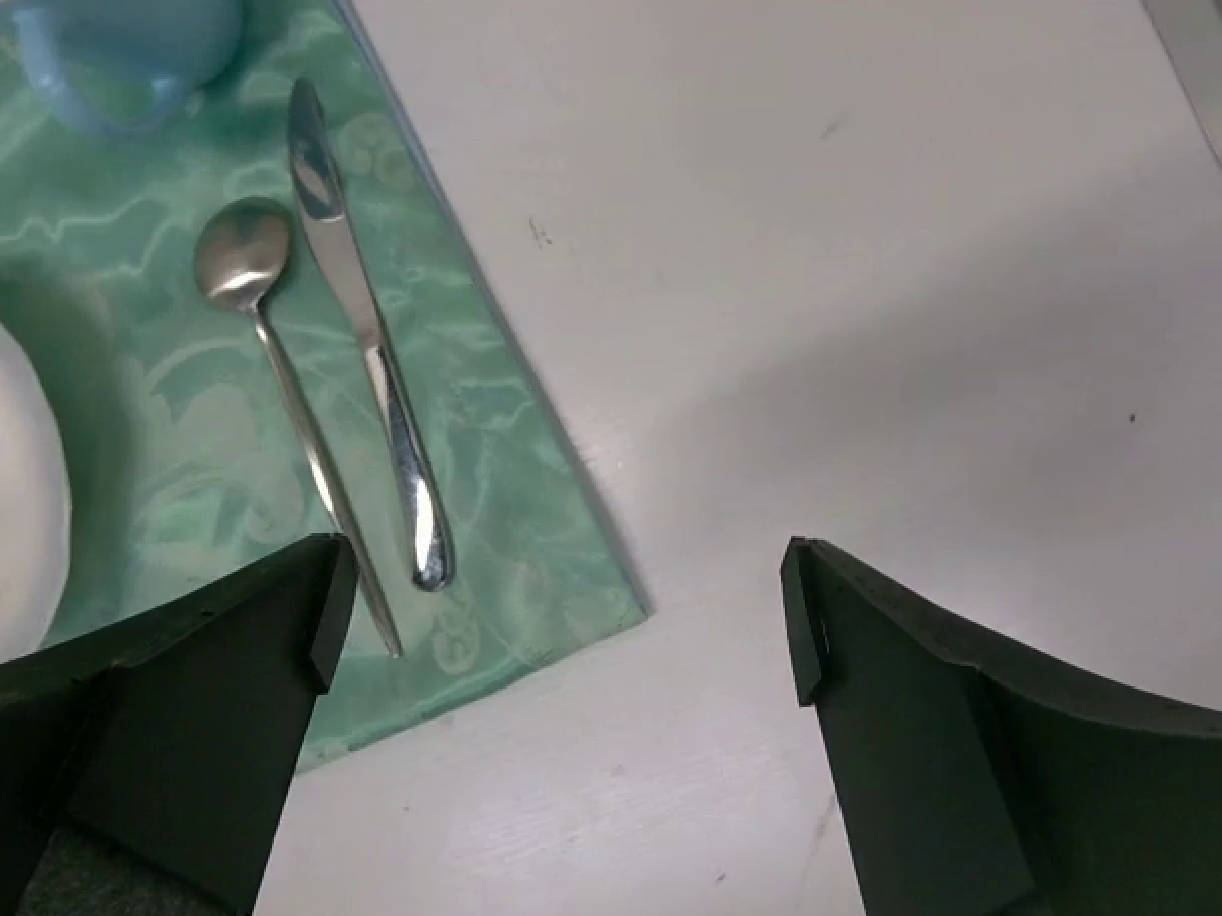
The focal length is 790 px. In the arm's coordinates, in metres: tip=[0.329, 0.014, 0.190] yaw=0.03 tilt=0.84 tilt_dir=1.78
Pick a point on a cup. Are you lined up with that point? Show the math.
Cup: at (160, 33)
Where the gripper would land, going straight down: (672, 481)
Offset right in the image ≈ -0.184 m
Offset up in the image ≈ 0.170 m
Image right, in the arm's axes = (cos(yaw), sin(yaw)) = (cos(0.03), sin(0.03)) = (1.000, 0.030)
Image up, in the arm's axes = (-sin(yaw), cos(yaw)) = (-0.030, 1.000)
Move = offset right × image right + offset up × image up = -0.184 × (1.000, 0.030) + 0.170 × (-0.030, 1.000) = (-0.189, 0.164) m
New position = tip + move = (0.329, 0.014) + (-0.189, 0.164) = (0.140, 0.178) m
Length of the move = √((-0.189)² + 0.164²) = 0.250 m
Lined up (within 0.02 m)? 0.250 ≥ 0.02, so no
